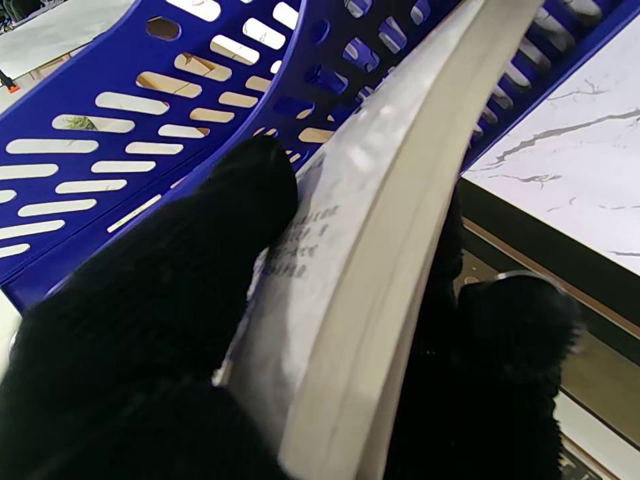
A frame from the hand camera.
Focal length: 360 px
further back: the surface at (39, 193) or the surface at (45, 353):
surface at (39, 193)
the surface at (205, 80) behind the book at (357, 253) (depth) (millimeters):
172
the holder wall at (118, 134) distance to camera (millimeters):
226
